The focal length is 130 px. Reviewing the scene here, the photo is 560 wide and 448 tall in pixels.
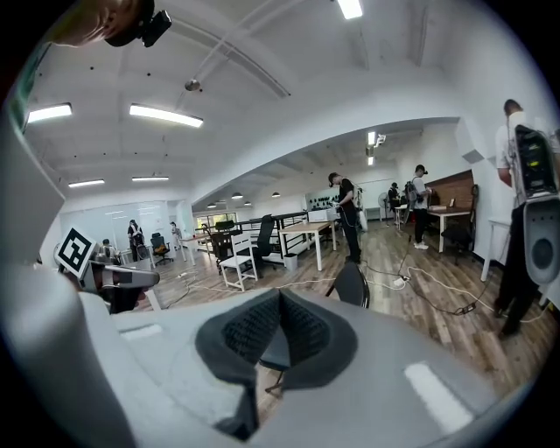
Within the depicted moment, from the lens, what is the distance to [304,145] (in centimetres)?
210.9

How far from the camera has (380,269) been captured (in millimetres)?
1777

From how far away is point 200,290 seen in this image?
194.2cm

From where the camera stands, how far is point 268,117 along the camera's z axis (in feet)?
8.006

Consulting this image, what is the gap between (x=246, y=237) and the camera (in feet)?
6.662

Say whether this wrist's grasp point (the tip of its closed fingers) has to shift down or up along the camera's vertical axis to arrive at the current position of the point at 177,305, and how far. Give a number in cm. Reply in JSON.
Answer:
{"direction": "down", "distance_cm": 116.4}

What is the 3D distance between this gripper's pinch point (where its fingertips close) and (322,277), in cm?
209.7

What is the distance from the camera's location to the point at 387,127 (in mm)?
1430

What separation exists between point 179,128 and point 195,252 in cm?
470.7

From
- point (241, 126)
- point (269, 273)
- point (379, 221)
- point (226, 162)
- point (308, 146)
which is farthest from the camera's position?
point (379, 221)

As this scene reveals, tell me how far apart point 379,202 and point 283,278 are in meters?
6.104

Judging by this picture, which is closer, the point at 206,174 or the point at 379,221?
the point at 206,174

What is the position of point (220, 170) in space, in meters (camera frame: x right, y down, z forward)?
(-1.884, -1.667, 3.678)

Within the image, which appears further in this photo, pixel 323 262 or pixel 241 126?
pixel 241 126

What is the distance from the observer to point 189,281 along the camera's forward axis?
2311 mm

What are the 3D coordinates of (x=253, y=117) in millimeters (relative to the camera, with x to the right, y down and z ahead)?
(-701, -2598, 2655)

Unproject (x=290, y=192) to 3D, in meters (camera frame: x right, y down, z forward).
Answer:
(0.370, -1.489, 5.980)

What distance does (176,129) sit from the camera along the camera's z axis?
7.769ft

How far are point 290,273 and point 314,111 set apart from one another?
2.971 meters

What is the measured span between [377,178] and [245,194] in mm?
6286

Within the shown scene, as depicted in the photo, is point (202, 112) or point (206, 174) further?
point (206, 174)

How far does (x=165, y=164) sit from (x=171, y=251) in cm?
341.5

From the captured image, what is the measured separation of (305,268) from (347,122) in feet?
8.679

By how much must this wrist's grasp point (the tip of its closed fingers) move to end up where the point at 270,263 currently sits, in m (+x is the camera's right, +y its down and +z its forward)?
(-0.242, 0.824, 2.723)

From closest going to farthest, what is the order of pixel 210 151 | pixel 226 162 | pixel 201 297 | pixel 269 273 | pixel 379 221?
pixel 201 297
pixel 269 273
pixel 226 162
pixel 210 151
pixel 379 221

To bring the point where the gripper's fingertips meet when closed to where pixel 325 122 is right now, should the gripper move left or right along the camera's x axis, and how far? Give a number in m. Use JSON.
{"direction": "right", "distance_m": 0.750}

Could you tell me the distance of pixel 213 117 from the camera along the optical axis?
2505 millimetres
